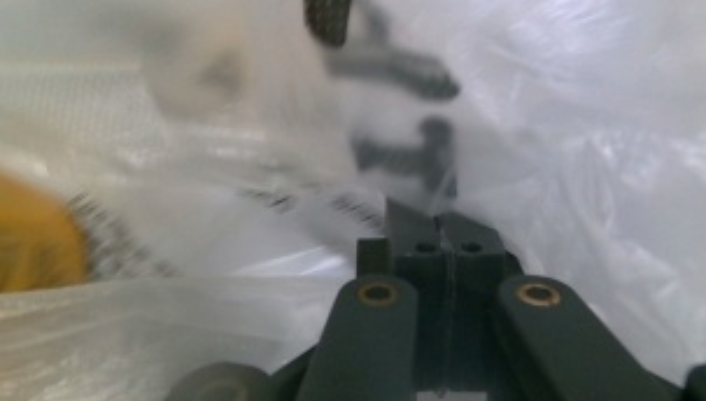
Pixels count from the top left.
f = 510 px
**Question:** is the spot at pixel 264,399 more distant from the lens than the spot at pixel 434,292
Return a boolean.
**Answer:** False

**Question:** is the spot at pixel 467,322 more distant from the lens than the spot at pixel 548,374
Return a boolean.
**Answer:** True

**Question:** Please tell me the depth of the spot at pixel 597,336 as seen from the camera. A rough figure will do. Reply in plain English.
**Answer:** The depth is 6 cm.

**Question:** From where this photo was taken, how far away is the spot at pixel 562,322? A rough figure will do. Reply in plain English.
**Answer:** It's roughly 6 cm from the lens.

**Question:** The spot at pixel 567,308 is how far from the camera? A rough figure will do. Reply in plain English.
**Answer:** Approximately 7 cm.

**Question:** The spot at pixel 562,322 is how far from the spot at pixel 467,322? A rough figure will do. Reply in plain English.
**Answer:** I get 2 cm.

